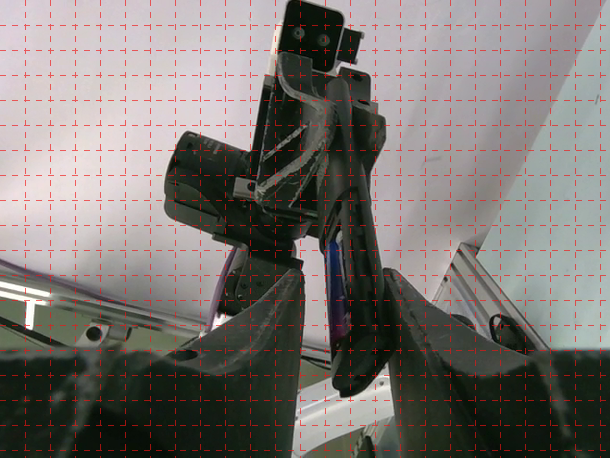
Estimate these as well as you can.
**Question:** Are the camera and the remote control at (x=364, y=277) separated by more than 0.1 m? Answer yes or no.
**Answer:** yes

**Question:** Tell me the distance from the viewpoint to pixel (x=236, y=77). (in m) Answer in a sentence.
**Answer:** Seen from the camera, pixel (x=236, y=77) lies at a depth of 0.620 m.

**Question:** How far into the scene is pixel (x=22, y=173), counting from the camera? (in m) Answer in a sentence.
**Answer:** The scene depth at pixel (x=22, y=173) is 0.686 m.

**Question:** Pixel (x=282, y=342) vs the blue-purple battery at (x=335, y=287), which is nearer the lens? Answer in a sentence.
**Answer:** Comparing pixel (x=282, y=342) with the blue-purple battery at (x=335, y=287), the nearer to the camera is pixel (x=282, y=342).

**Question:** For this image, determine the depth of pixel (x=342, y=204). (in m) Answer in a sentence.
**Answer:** Measured from the camera, pixel (x=342, y=204) is 0.149 m away.

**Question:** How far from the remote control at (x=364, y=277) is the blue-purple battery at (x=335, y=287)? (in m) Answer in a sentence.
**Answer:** The remote control at (x=364, y=277) lies at a distance from the blue-purple battery at (x=335, y=287) of about 0.018 m.

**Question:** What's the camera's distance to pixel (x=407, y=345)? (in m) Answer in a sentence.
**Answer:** The camera is separated from pixel (x=407, y=345) by 0.094 m.

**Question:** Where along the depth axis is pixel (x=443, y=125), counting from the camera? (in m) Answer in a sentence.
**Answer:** The camera sees pixel (x=443, y=125) at a depth of 0.637 m.

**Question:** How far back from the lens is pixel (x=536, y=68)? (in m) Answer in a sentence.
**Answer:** The depth of pixel (x=536, y=68) is 0.596 m.

